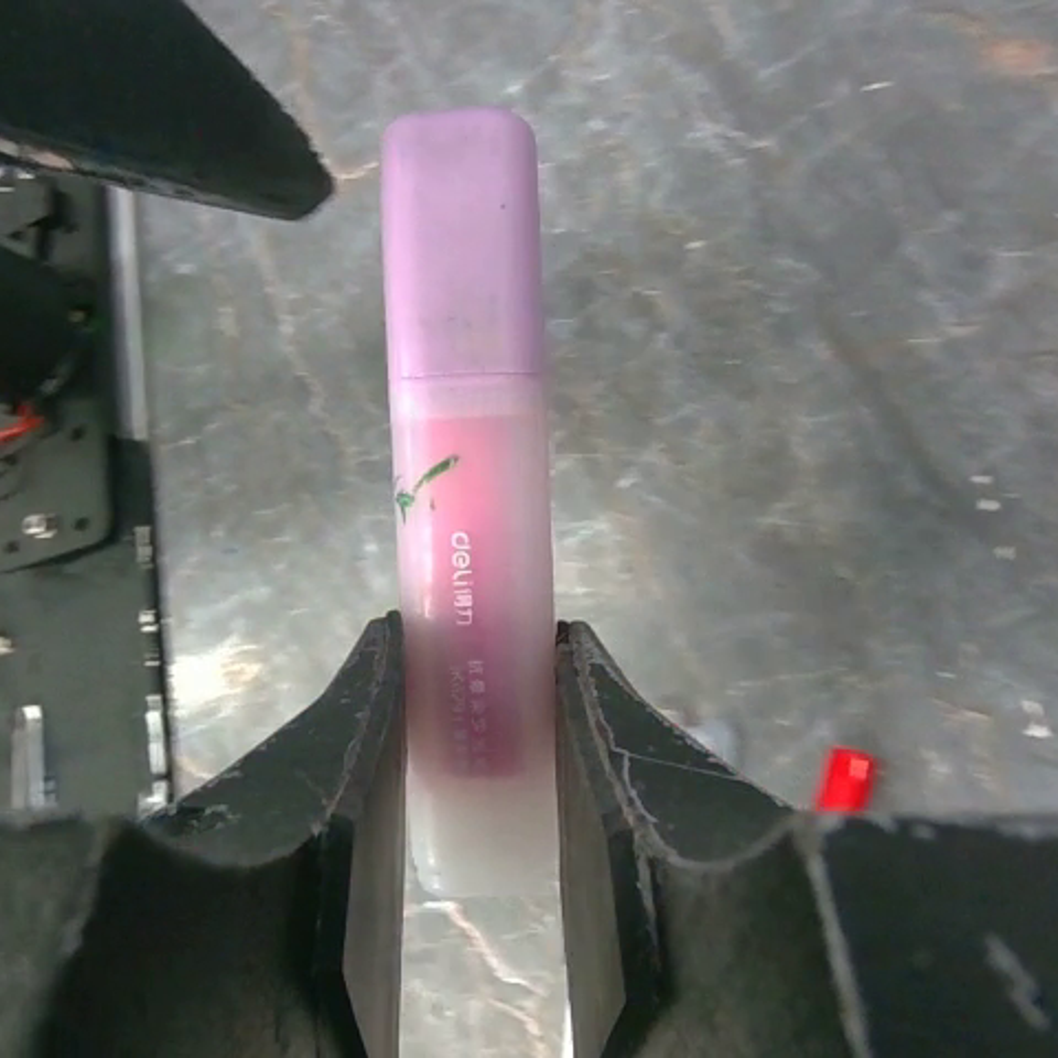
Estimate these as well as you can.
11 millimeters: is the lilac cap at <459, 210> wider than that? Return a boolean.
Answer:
True
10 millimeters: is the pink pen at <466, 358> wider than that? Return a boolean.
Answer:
True
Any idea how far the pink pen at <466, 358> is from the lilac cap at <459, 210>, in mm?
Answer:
21 millimeters.
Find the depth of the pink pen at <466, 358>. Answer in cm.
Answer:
13.7 centimeters.
